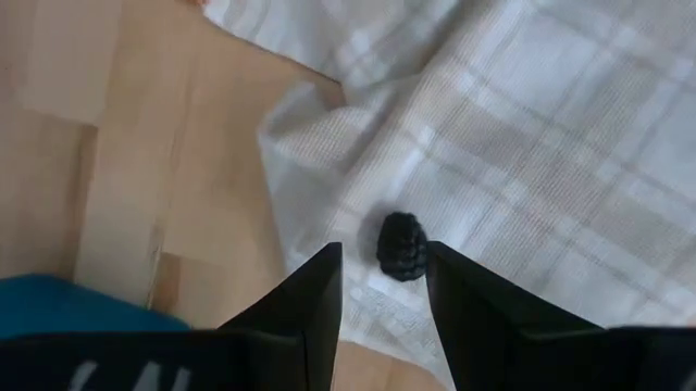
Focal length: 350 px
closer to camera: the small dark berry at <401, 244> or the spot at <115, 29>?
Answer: The small dark berry at <401, 244>
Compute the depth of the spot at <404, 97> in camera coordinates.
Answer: 0.148m
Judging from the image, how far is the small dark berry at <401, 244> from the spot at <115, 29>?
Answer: 0.178m
